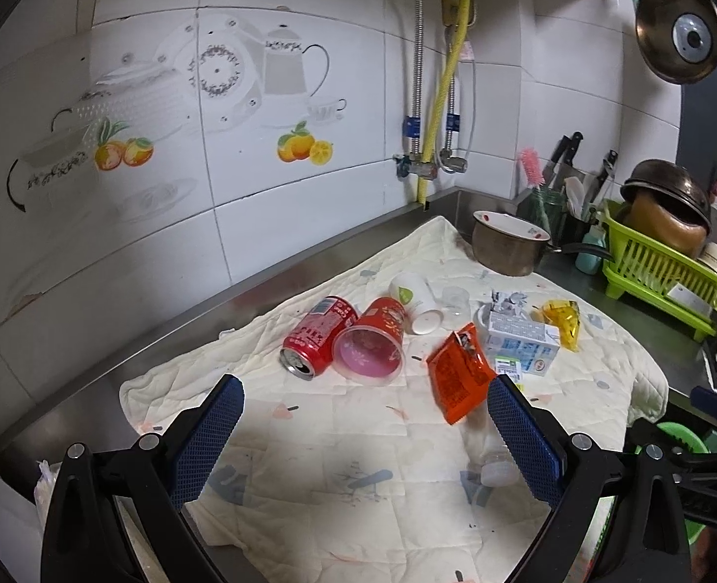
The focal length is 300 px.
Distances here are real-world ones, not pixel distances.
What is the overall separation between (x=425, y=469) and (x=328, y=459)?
106 millimetres

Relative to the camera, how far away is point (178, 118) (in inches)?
9.43

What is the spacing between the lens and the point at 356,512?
0.242 m

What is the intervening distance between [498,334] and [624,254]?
44.0 centimetres

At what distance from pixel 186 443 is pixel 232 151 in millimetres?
332

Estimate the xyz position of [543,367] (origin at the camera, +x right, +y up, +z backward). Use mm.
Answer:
(261, -108, -362)

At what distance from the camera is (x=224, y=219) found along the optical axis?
0.338 m

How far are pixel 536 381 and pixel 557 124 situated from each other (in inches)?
30.58

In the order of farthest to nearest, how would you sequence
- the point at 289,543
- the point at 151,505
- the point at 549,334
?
the point at 549,334, the point at 289,543, the point at 151,505

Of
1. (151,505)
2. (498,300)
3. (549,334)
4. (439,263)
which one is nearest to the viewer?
(151,505)

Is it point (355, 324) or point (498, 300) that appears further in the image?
point (498, 300)

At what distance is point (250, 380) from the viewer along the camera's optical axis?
0.380 m

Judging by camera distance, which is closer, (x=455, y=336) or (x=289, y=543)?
(x=289, y=543)

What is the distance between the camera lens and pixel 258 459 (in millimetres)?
285

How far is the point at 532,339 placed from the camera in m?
0.349

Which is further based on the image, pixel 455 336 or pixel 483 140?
pixel 483 140

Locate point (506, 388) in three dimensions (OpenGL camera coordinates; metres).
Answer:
(0.053, -0.035, -0.095)

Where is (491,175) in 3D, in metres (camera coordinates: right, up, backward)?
(0.349, 0.305, -0.700)

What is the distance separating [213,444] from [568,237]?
90.7cm

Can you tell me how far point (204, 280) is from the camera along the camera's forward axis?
345 millimetres

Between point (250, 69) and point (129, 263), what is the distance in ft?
0.859

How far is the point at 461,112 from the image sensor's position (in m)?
0.647

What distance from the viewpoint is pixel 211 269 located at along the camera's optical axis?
1.143 ft
